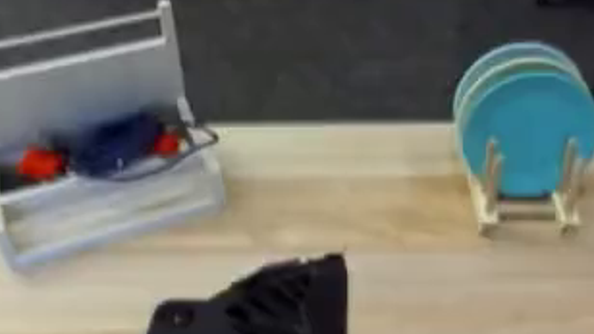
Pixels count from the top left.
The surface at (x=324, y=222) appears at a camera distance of 60.9 cm.
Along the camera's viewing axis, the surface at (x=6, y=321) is 54.3 cm out.
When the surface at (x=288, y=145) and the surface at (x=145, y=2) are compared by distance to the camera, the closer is the surface at (x=288, y=145).
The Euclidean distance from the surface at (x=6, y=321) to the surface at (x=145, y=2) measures 283.1 cm.
